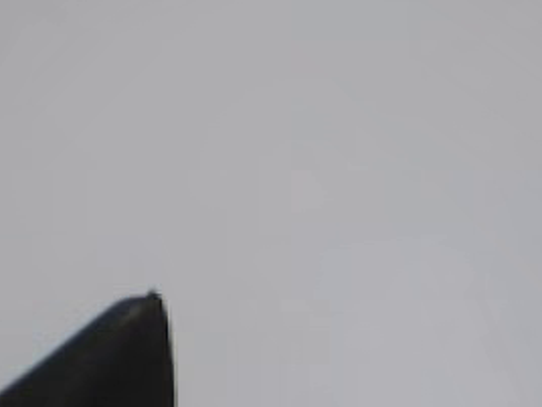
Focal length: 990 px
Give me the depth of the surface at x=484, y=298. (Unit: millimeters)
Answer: The camera is 367 millimeters from the surface at x=484, y=298.
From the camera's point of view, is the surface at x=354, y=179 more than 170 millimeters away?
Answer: Yes.
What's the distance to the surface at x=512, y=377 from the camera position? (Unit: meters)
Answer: 0.347 meters or so.
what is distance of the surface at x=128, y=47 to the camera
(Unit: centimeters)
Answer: That's 47.7 centimeters.
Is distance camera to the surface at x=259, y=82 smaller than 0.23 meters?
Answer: No.
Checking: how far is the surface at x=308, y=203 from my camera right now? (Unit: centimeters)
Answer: Looks like 40.7 centimeters.
